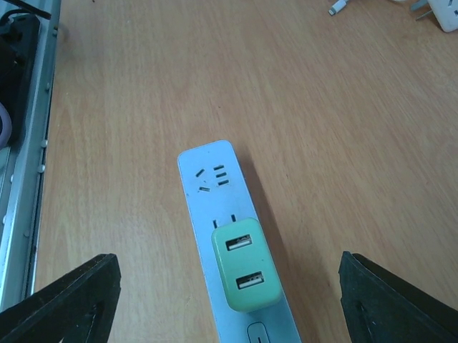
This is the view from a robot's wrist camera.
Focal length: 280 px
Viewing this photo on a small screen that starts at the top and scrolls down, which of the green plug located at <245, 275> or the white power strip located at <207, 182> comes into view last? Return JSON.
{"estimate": "the green plug"}

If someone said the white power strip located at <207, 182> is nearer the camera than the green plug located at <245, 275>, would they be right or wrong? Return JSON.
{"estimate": "wrong"}

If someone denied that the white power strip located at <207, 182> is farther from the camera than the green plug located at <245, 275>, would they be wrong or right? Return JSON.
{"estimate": "wrong"}

